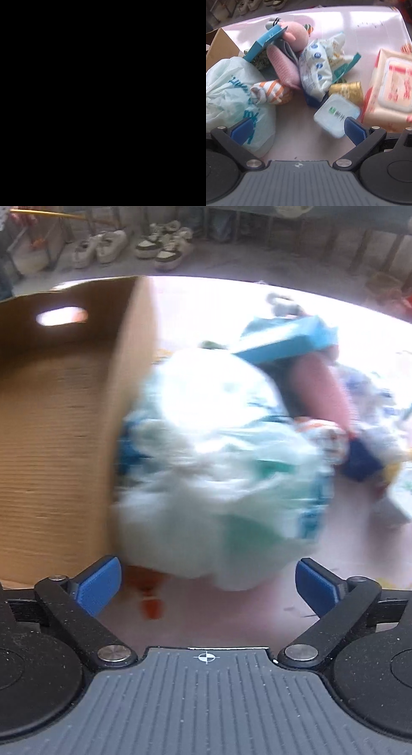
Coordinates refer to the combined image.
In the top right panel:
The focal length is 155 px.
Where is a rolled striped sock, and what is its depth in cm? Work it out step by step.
Position in the image: (271, 94)
Endpoints: (269, 80), (273, 104)
Apparent span = √((273 - 269)² + (104 - 80)²) = 24 px
Physical span ≈ 4.4 cm
Distance from the camera = focal length · physical span / apparent span = 155 · 4.4 / 24 = 28.4 cm
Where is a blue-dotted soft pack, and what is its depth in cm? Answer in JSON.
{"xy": [319, 69], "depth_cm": 28.3}
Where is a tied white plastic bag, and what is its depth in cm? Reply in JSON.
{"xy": [230, 98], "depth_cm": 24.3}
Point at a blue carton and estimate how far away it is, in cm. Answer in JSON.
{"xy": [267, 40], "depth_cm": 28.6}
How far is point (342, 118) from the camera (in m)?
0.253
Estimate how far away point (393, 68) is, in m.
0.273
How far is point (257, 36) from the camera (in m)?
0.497
